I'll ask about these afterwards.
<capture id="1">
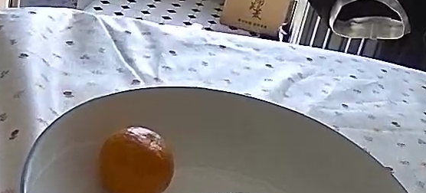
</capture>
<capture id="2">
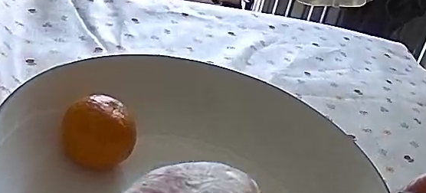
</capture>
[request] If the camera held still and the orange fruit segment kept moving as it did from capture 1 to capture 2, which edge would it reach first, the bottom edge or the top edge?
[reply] the top edge
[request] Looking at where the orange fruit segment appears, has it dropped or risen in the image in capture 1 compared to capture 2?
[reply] dropped
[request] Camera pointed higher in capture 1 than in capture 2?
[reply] yes
